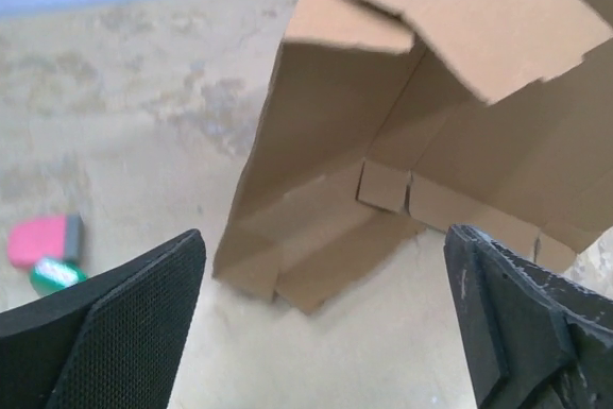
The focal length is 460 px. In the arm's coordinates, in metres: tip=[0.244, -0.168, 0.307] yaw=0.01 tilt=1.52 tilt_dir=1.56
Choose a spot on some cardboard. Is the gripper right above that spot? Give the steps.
Cardboard: pixel (547, 101)
Where the gripper would land: (245, 408)
Offset right in the image ≈ 0.237 m
Offset up in the image ≈ 0.245 m
Image right, in the arm's axes = (cos(yaw), sin(yaw)) = (cos(0.01), sin(0.01)) = (1.000, 0.010)
Image up, in the arm's axes = (-sin(yaw), cos(yaw)) = (-0.010, 1.000)
Move = offset right × image right + offset up × image up = 0.237 × (1.000, 0.010) + 0.245 × (-0.010, 1.000) = (0.235, 0.247) m
Target = tip + move = (0.244, -0.168) + (0.235, 0.247) = (0.479, 0.079) m
Length of the move = √(0.235² + 0.247²) = 0.341 m
Lined up (within 0.02 m)? 0.341 ≥ 0.02, so no
